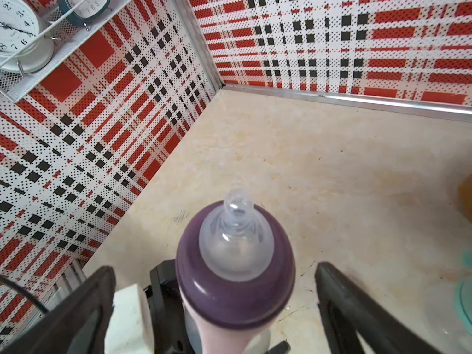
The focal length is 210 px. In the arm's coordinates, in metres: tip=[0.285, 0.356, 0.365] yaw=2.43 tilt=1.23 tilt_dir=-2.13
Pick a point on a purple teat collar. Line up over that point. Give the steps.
Purple teat collar: at (236, 290)
Where the gripper would land: (302, 342)
Gap right in the picture ~ 0.008 m (measured parallel to the ground, though from here the point appears left of the landing spot)
Gap up in the picture ~ -0.002 m
Picture right, in the arm's axes = (cos(yaw), sin(yaw)) = (cos(2.43), sin(2.43)) = (-0.757, 0.653)
Picture up, in the arm's axes = (-sin(yaw), cos(yaw)) = (-0.653, -0.757)
Move = gap right * picture right + gap up * picture up = 0.008 * (-0.757, 0.653) + (-0.002) * (-0.653, -0.757) = (-0.005, 0.007) m
New position = tip + move = (0.285, 0.356) + (-0.005, 0.007) = (0.280, 0.363) m
Length of the move = sqrt((-0.005)**2 + 0.007**2) = 0.009 m
Already lined up (within 0.02 m)? 0.009 < 0.02, so yes
